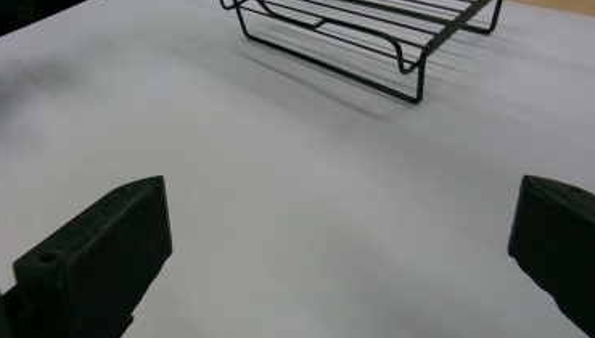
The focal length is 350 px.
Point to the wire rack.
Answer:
[369,31]

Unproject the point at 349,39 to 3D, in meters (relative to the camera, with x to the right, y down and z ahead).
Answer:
(0.047, -0.117, 0.311)

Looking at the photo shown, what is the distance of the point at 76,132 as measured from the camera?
0.292 m

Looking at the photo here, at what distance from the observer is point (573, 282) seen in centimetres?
7.2

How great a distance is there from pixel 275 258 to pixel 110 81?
268 millimetres

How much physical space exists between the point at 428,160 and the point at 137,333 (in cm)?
17.8

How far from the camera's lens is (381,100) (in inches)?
9.76

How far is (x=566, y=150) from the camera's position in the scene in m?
0.191

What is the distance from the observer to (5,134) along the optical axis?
0.310 m

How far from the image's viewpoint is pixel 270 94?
0.277 m

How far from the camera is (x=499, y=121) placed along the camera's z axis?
214 mm

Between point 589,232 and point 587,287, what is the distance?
0.012 m

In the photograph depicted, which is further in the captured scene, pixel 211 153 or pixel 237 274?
pixel 211 153

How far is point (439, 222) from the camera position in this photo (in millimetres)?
177

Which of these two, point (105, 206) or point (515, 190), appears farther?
point (515, 190)

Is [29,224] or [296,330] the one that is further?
[29,224]

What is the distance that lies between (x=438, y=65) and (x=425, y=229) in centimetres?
14.7

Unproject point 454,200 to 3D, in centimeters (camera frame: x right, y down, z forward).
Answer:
(8.3, 1.7, 18.3)
